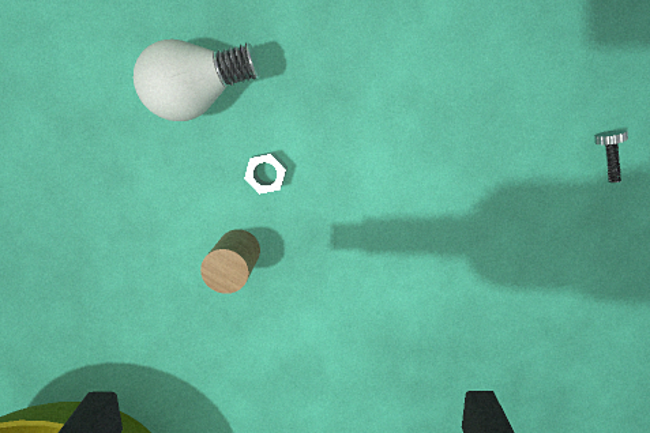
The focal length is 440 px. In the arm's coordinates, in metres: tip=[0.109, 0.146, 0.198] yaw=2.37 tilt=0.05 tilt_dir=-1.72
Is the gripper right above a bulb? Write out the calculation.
Bulb: pixel (188, 76)
Spot straight below the gripper: (318, 246)
Error right in the picture ≈ -0.055 m
Error up in the picture ≈ 0.092 m
Picture right, in the arm's axes = (cos(yaw), sin(yaw)) = (cos(2.37), sin(2.37)) = (-0.717, 0.697)
Picture up, in the arm's axes = (-sin(yaw), cos(yaw)) = (-0.697, -0.717)
Move = error right · picture right + error up · picture up = -0.055 · (-0.717, 0.697) + 0.092 · (-0.697, -0.717) = (-0.025, -0.104) m
Goal = tip + move = (0.109, 0.146) + (-0.025, -0.104) = (0.084, 0.042) m
Length of the move = √((-0.025)² + (-0.104)²) = 0.107 m
Lined up (within 0.02 m)? 0.107 ≥ 0.02, so no
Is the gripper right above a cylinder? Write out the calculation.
Cylinder: pixel (230, 262)
Spot straight below the gripper: (318, 246)
Error right in the picture ≈ -0.041 m
Error up in the picture ≈ 0.003 m
Picture right, in the arm's axes = (cos(yaw), sin(yaw)) = (cos(2.37), sin(2.37)) = (-0.717, 0.697)
Picture up, in the arm's axes = (-sin(yaw), cos(yaw)) = (-0.697, -0.717)
Move = error right · picture right + error up · picture up = -0.041 · (-0.717, 0.697) + 0.003 · (-0.697, -0.717) = (0.027, -0.031) m
Goal = tip + move = (0.109, 0.146) + (0.027, -0.031) = (0.136, 0.115) m
Length of the move = √(0.027² + (-0.031)²) = 0.041 m
Lined up (within 0.02 m)? 0.041 ≥ 0.02, so no
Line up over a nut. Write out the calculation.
Nut: pixel (259, 183)
Spot straight below the gripper: (318, 246)
Error right in the picture ≈ -0.031 m
Error up in the picture ≈ 0.039 m
Picture right, in the arm's axes = (cos(yaw), sin(yaw)) = (cos(2.37), sin(2.37)) = (-0.717, 0.697)
Picture up, in the arm's axes = (-sin(yaw), cos(yaw)) = (-0.697, -0.717)
Move = error right · picture right + error up · picture up = -0.031 · (-0.717, 0.697) + 0.039 · (-0.697, -0.717) = (-0.005, -0.050) m
Goal = tip + move = (0.109, 0.146) + (-0.005, -0.050) = (0.104, 0.096) m
Length of the move = √((-0.005)² + (-0.050)²) = 0.050 m
Lined up before moving (within 0.02 m)? 0.050 ≥ 0.02, so no
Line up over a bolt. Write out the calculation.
Bolt: pixel (612, 151)
Spot straight below the gripper: (318, 246)
Error right in the picture ≈ 0.151 m
Error up in the picture ≈ 0.057 m
Picture right, in the arm's axes = (cos(yaw), sin(yaw)) = (cos(2.37), sin(2.37)) = (-0.717, 0.697)
Picture up, in the arm's axes = (-sin(yaw), cos(yaw)) = (-0.697, -0.717)
Move = error right · picture right + error up · picture up = 0.151 · (-0.717, 0.697) + 0.057 · (-0.697, -0.717) = (-0.148, 0.064) m
Goal = tip + move = (0.109, 0.146) + (-0.148, 0.064) = (-0.039, 0.210) m
Length of the move = √((-0.148)² + 0.064²) = 0.161 m
Lined up before moving (within 0.02 m)? 0.161 ≥ 0.02, so no
